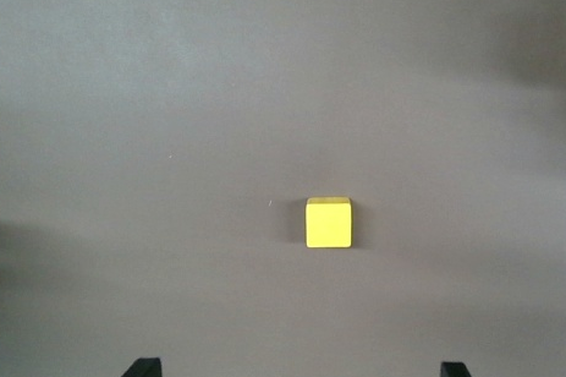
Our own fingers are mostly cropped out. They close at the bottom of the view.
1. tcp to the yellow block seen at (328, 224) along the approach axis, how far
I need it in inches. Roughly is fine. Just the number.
14
